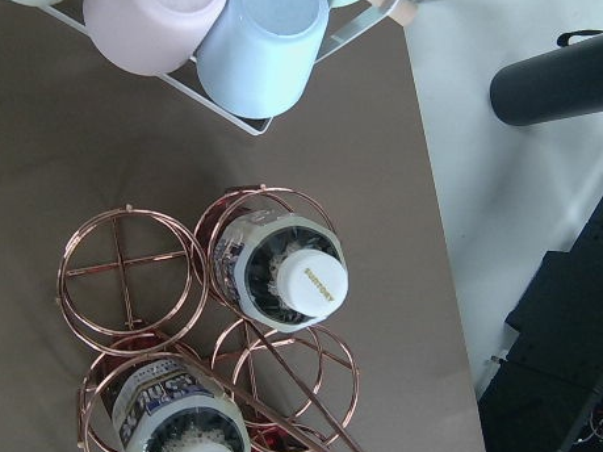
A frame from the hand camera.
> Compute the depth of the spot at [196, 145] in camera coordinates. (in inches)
about 18.9 inches
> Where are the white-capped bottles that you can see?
In the copper-coloured wire holder
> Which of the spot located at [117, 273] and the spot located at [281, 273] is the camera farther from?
the spot located at [117, 273]
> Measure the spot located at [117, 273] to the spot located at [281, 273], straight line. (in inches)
about 8.5 inches
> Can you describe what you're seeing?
I'm looking down at a brown tabletop with white-capped bottles in a copper-coloured wire holder, and pastel cups on a white rack nearby.
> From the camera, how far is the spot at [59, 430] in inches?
about 17.7 inches
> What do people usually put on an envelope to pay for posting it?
A postage stamp
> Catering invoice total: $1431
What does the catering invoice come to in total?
The catering invoice comes to $1431.
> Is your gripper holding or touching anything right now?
No, I can't see my gripper holding or touching anything in this view.
